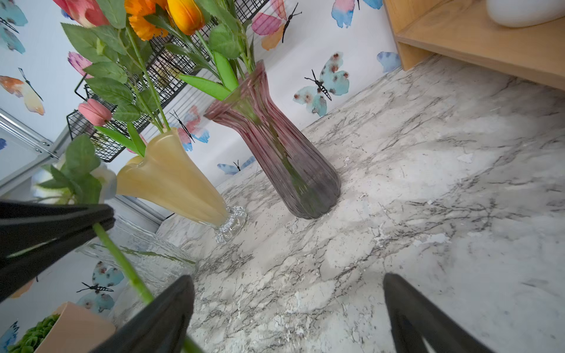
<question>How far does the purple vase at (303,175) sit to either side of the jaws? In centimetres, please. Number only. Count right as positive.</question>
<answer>2.5</answer>
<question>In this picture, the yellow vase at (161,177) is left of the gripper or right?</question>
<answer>left</answer>
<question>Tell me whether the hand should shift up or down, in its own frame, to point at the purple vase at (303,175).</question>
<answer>down</answer>
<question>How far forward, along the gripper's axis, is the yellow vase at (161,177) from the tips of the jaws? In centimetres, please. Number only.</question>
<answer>22.0</answer>
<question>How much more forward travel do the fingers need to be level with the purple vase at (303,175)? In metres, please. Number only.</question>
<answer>0.186</answer>
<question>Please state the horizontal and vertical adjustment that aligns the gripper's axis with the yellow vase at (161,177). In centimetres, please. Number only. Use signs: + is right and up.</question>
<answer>[-20.0, -5.7]</answer>
